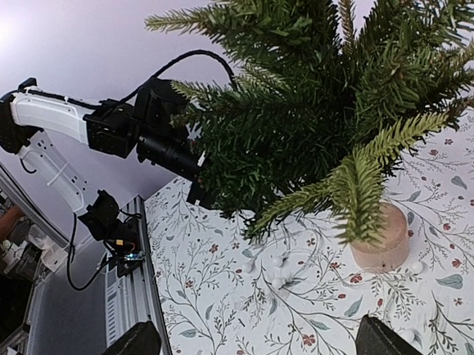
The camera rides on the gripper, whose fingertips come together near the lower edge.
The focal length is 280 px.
how far till the fingertips are even with the tree
Answer in a sentence. Measured along the approach axis, the fingertips are short of the tree by 5.3 in.
What distance is the white ball located at (x=417, y=266) from the camera at? Answer in a sentence. Along the camera's viewing axis, the white ball located at (x=417, y=266) is 11.4 in out.
Is the separation between the small white bulb located at (x=277, y=282) and the tool tip below 30 in? yes
Tell me the sideways distance I'd have to cover to line up with the white ball located at (x=417, y=266). Answer in a sentence. Taken left-right from the claw, the white ball located at (x=417, y=266) is located 7.8 in right.
If the gripper were to line up with the tree, would it shift left or right? Answer in a sentence. Measured against the claw, the tree lies right.
